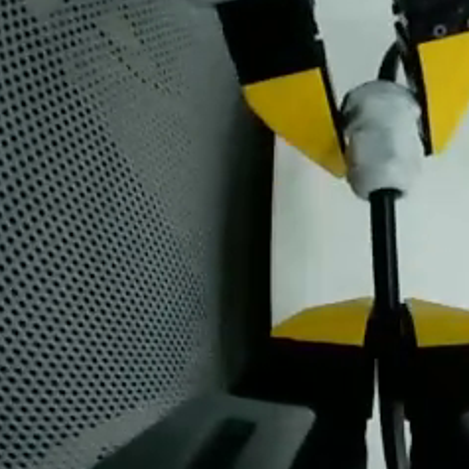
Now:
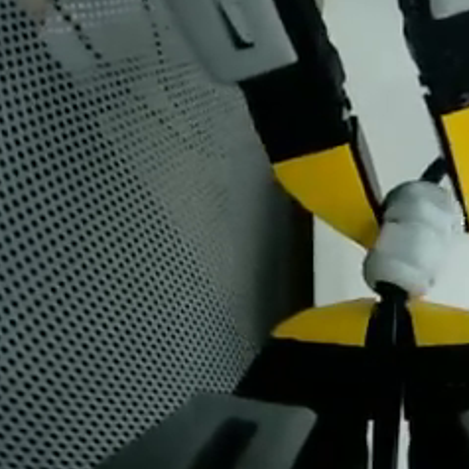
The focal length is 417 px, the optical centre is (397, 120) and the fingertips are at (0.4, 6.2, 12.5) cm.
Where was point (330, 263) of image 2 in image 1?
[289, 201]
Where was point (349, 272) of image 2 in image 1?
[309, 208]
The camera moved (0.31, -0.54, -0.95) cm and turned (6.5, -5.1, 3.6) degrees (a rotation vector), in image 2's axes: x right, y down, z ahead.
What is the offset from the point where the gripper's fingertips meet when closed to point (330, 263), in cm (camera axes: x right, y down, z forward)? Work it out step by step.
In image 1: (289, 201)
Lens distortion: small
With the camera's turn undone = (289, 201) rotated by (-6.5, 5.1, -3.6) degrees = (332, 255)
Parallax in y = 255 - 263 = -8 px, too small to triangulate
Depth: about 20.5 cm
Right of the camera: about -3.5 cm
Down from the camera: about 7.4 cm
Offset = (right, down, depth) - fingertips = (-3.5, 7.4, 20.5) - (0.4, 6.2, 12.5) = (-3.9, 1.2, 8.0) cm
If I closed now, would that point be between the fingertips? no
